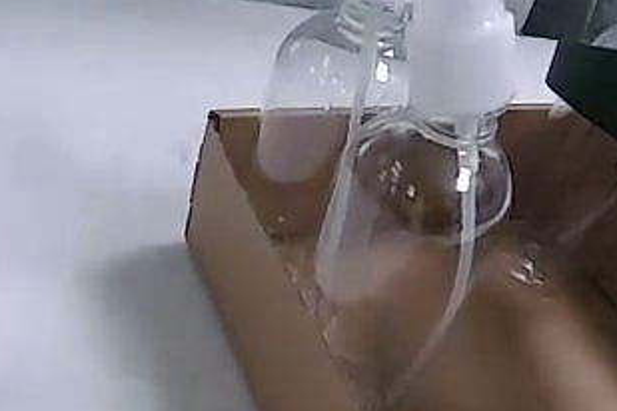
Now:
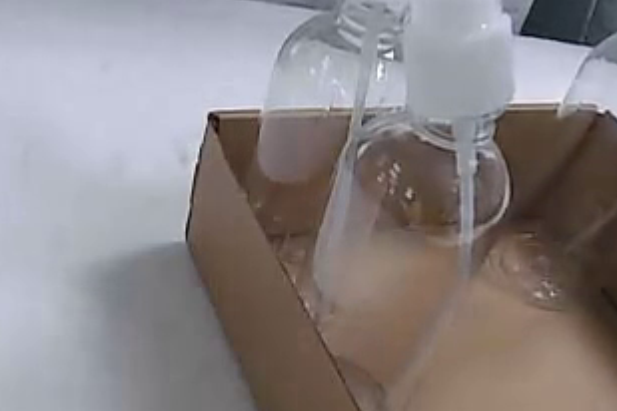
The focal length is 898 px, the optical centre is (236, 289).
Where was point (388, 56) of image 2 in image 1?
[388, 55]
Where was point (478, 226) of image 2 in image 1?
[479, 224]
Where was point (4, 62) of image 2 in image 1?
[4, 63]
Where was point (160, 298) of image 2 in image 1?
[160, 298]
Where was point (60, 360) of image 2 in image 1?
[61, 360]
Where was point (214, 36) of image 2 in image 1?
[214, 37]
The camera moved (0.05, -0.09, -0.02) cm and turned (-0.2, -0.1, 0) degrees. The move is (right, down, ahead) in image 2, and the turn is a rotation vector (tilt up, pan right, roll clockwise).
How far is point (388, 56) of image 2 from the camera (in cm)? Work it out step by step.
Same point in image 1: (388, 55)
Lens distortion: small
With the camera's turn undone = (388, 55) rotated by (0.2, 0.1, 0) degrees = (390, 52)
Parallax in y = 52 - 56 = -4 px, too small to triangulate
Depth ≈ 23.8 cm
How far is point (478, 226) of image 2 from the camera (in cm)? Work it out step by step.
Same point in image 1: (479, 224)
Lens distortion: small
With the camera's turn undone = (479, 224) rotated by (0.2, 0.1, 0) degrees = (481, 221)
Parallax in y = 221 - 226 = -5 px, too small to triangulate
Depth ≈ 21.7 cm
